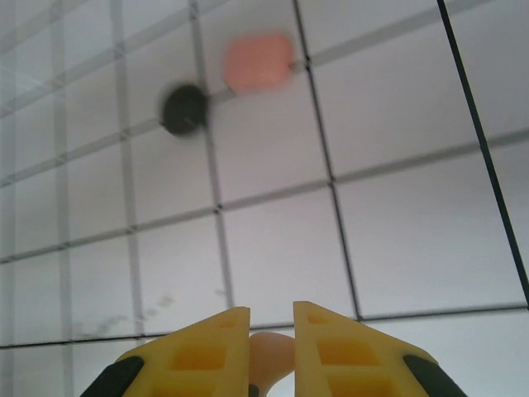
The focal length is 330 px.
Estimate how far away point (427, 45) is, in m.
0.23
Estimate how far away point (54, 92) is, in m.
0.40
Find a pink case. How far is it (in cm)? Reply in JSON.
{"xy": [258, 61], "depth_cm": 25.9}
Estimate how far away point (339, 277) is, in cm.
23.4
